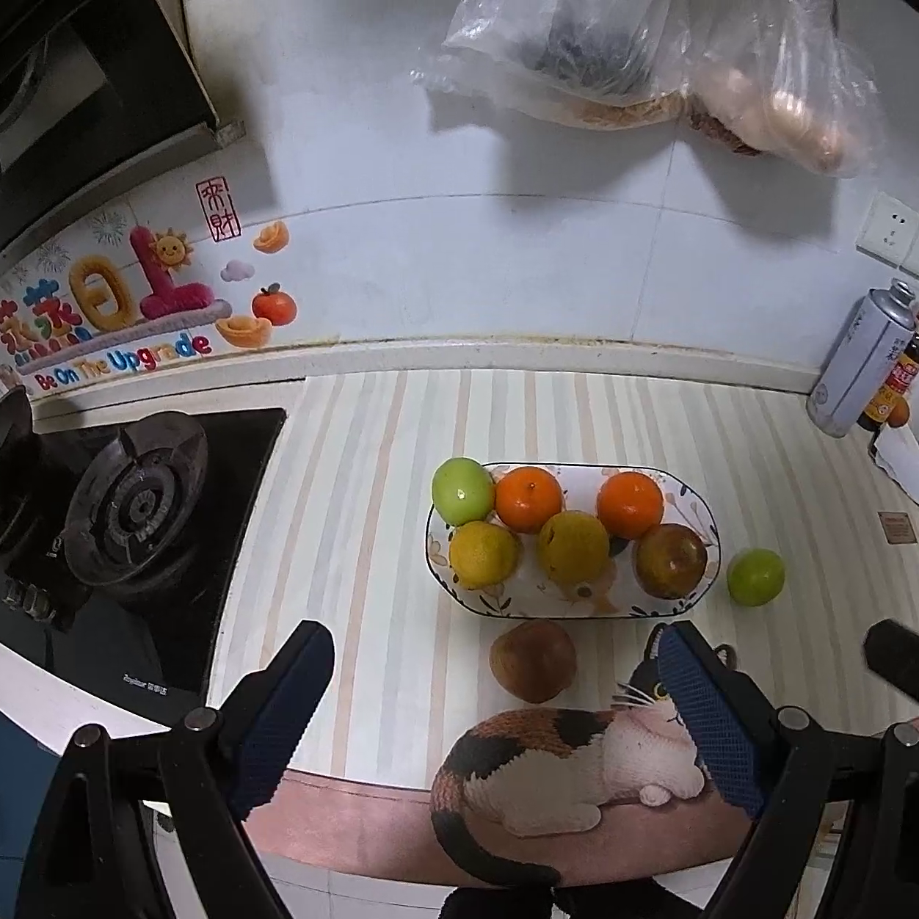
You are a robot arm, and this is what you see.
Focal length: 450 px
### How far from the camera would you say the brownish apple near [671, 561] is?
~13.8 inches

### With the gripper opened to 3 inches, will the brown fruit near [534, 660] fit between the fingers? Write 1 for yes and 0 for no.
1

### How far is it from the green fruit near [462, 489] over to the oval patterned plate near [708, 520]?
~9.6 inches

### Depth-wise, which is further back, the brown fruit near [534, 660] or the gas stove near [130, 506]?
The gas stove

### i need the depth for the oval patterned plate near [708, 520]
~16.2 inches

